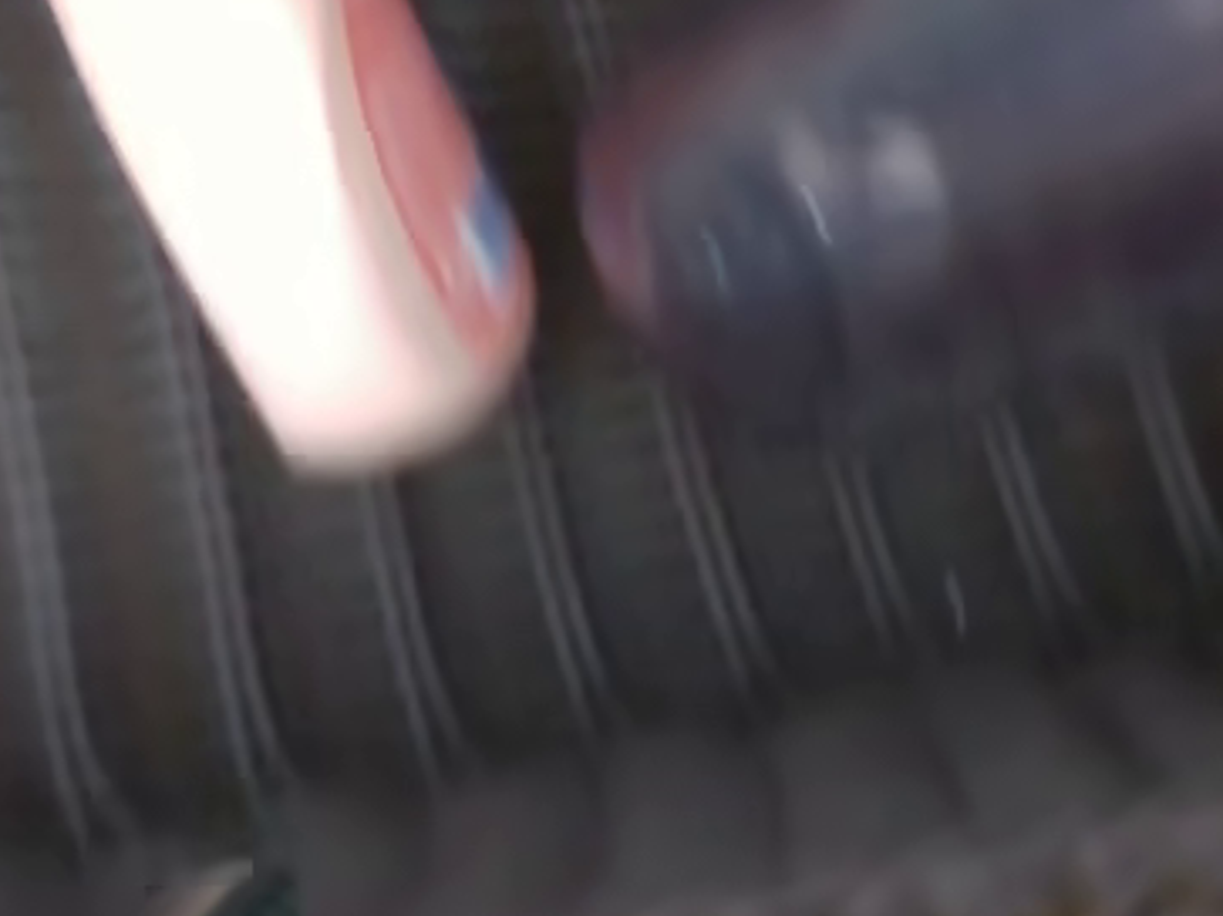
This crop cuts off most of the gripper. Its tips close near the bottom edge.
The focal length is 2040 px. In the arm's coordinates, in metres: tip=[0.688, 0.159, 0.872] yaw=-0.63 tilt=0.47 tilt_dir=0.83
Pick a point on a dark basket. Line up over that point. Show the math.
Dark basket: pixel (631, 688)
Going straight down, the gripper lands at: (821, 704)
Gap right in the image: about -0.025 m
Gap up in the image: about 0.003 m
Image right, in the arm's axes = (cos(yaw), sin(yaw)) = (cos(-0.63), sin(-0.63)) = (0.808, -0.589)
Image up, in the arm's axes = (-sin(yaw), cos(yaw)) = (0.589, 0.808)
Move = gap right * image right + gap up * image up = -0.025 * (0.808, -0.589) + 0.003 * (0.589, 0.808) = (-0.018, 0.017) m
Goal = tip + move = (0.688, 0.159) + (-0.018, 0.017) = (0.670, 0.176) m
Length of the move = sqrt((-0.018)^2 + 0.017^2) = 0.025 m
Lined up before moving (within 0.02 m)? 0.025 >= 0.02, so no
